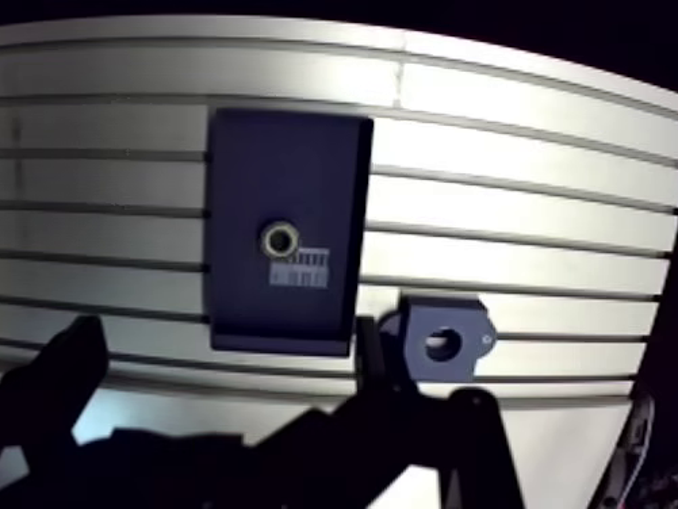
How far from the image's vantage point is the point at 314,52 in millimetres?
410

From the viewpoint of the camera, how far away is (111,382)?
47.7 centimetres

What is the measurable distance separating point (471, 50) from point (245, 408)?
394 mm

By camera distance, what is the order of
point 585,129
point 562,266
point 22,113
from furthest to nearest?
point 562,266, point 585,129, point 22,113

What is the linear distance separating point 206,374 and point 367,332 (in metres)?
0.37

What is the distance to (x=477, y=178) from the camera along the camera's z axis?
1.489 feet

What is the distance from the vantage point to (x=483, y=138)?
1.436ft

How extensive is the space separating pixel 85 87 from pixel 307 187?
0.713 ft

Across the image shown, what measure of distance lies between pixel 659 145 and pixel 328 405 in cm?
43.0

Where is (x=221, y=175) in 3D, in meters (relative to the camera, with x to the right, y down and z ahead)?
(-0.098, -0.067, 0.425)

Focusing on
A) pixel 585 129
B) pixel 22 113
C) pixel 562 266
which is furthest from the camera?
pixel 562 266

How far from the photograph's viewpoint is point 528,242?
475mm

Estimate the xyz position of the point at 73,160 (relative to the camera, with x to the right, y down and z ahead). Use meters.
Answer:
(-0.237, -0.086, 0.416)

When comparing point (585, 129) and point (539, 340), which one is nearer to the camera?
point (585, 129)

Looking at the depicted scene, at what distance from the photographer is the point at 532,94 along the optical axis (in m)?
0.43

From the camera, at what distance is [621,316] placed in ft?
1.65

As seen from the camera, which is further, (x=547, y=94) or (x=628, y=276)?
(x=628, y=276)

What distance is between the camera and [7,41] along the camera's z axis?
378mm

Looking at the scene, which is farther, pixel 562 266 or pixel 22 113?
pixel 562 266

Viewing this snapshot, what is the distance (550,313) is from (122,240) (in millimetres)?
419

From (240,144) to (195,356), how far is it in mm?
207

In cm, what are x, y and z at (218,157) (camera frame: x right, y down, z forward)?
(-10.0, -8.1, 42.1)

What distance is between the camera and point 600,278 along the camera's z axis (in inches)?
19.14
